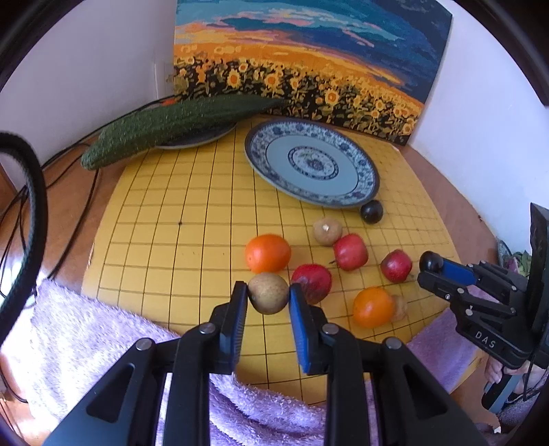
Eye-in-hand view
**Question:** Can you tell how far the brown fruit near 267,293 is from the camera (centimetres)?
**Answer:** 10.9 cm

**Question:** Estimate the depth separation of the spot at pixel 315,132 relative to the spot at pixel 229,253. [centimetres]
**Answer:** 11.5 cm

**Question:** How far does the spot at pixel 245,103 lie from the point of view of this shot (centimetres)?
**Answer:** 24.4 cm

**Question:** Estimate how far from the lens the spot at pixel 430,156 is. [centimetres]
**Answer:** 36.5 cm

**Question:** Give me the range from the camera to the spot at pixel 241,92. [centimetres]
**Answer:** 29.3 cm

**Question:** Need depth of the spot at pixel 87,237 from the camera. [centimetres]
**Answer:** 15.7 cm

